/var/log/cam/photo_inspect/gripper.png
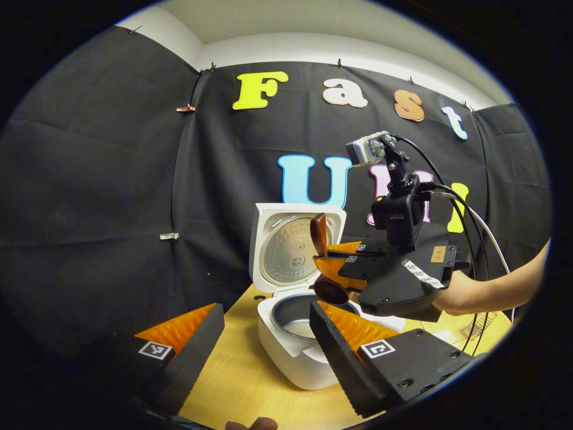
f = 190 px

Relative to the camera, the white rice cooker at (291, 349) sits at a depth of 0.27 m.
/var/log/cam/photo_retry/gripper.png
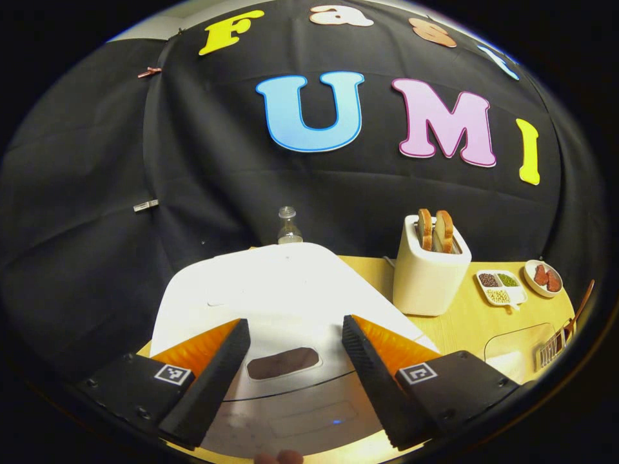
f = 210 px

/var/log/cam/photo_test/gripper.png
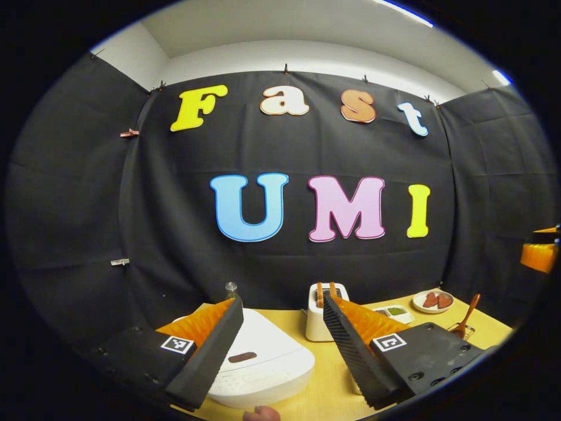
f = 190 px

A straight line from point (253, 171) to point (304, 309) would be 0.73 m long.
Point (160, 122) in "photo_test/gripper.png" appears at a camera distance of 0.75 m.
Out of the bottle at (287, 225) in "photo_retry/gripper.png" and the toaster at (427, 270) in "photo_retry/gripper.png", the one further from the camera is the bottle.
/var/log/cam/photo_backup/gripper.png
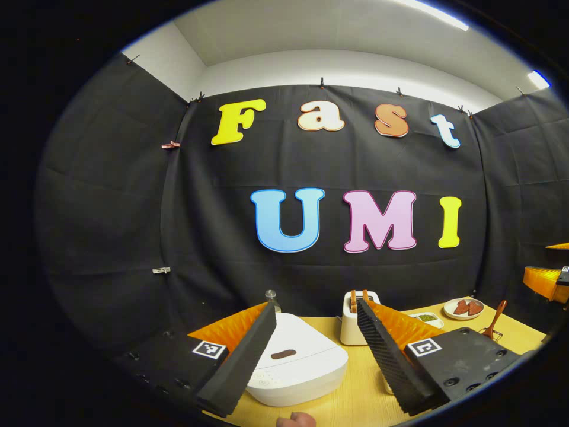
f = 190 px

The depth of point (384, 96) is 0.79 m.
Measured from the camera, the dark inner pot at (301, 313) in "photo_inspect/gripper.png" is 0.45 m away.
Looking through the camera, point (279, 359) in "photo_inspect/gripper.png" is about 0.29 m away.
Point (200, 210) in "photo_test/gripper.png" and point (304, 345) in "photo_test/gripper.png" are 0.71 m apart.
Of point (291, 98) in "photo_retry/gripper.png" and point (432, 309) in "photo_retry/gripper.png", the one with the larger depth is point (291, 98) in "photo_retry/gripper.png".
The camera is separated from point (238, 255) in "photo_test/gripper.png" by 0.75 m.
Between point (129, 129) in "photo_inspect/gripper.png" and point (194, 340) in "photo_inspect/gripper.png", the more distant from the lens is point (129, 129) in "photo_inspect/gripper.png".
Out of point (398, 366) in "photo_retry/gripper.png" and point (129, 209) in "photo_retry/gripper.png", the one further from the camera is point (129, 209) in "photo_retry/gripper.png".
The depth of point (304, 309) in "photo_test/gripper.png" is 0.74 m.
